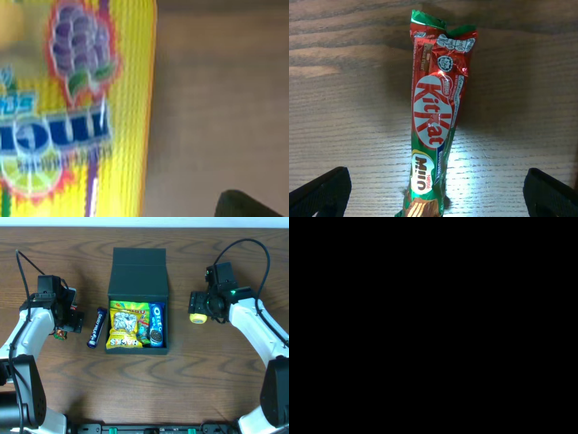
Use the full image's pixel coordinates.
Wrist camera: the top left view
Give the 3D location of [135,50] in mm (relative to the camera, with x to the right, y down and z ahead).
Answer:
(-3, -15, 120)

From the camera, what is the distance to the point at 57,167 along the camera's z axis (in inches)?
4.48

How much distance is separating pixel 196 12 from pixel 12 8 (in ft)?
0.256

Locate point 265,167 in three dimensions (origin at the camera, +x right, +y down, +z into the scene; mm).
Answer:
(43, 21, 180)

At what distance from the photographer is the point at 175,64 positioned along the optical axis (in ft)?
0.557

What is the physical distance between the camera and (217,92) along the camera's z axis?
0.173 m

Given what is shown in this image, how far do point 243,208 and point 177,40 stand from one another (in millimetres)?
88

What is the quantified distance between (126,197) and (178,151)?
53mm

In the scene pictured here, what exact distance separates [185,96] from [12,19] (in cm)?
8.1

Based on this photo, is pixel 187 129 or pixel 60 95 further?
pixel 187 129

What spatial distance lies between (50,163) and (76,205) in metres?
0.013

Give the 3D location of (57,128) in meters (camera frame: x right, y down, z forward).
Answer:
(-0.022, 0.005, 0.112)

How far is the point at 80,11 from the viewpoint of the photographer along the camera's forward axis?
0.111 m

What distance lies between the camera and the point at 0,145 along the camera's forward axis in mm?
114

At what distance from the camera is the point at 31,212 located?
0.378 feet

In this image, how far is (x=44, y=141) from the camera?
0.112 meters

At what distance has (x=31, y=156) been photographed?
4.43 inches

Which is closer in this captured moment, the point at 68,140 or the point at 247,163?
the point at 68,140

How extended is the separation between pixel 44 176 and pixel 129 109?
29 millimetres

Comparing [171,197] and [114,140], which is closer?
[114,140]

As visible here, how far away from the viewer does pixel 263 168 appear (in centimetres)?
18.0
